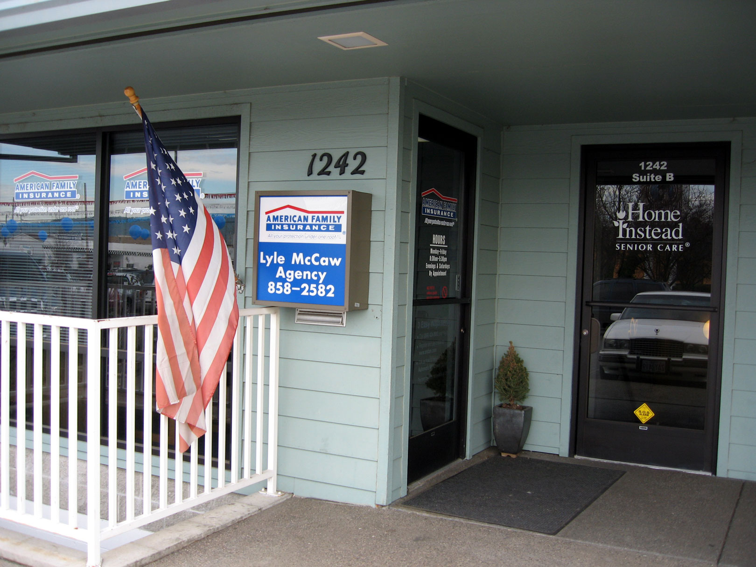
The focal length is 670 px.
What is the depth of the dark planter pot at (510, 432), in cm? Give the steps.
Edges: (512, 408), (512, 454)
Real size ~ 30.7 cm
Apparent size = 454 - 408 = 46 px
Distance from the camera = focal length * real size / apparent size = 670 * 30.7 / 46 = 447.2 cm
